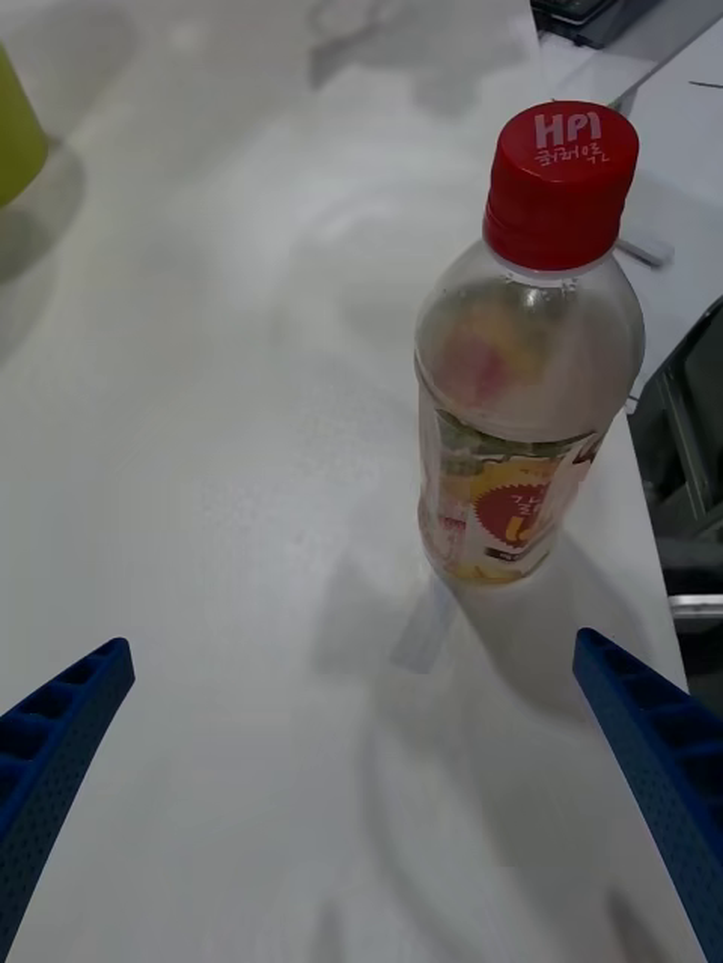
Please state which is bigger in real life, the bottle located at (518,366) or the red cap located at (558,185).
the bottle
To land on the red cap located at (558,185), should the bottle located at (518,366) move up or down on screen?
up
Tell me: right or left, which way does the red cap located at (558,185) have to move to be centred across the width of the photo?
left
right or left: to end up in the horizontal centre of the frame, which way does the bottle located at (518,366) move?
left
